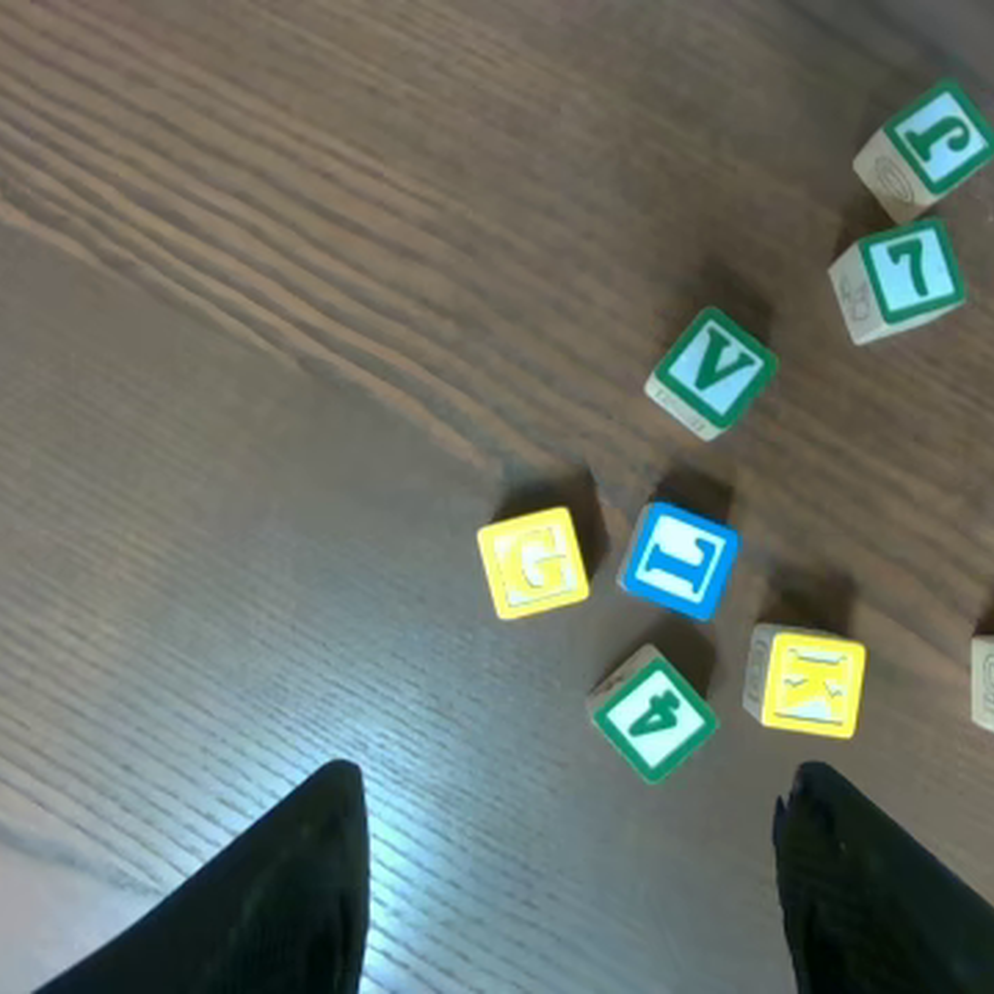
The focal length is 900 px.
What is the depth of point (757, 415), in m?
0.32
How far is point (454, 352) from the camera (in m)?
0.32
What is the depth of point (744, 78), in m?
0.32
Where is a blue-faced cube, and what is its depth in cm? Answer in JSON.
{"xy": [680, 556], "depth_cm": 28.5}
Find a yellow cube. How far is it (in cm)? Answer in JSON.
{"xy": [534, 561], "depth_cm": 28.4}
